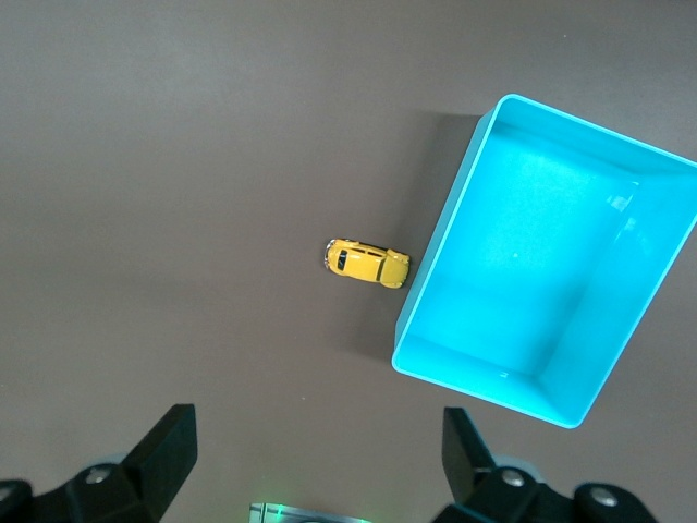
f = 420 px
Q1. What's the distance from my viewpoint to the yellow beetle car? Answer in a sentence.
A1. The yellow beetle car lies at roughly 21.0 in from the camera.

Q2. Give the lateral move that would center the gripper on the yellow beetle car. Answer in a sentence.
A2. The off-center distance of the yellow beetle car from the gripper centerline is 0.6 in right.

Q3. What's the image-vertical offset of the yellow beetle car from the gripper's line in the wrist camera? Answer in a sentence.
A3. Viewed through the wrist-mounted camera, the yellow beetle car is displaced vertically from the gripper's boresight by 0.9 in up.

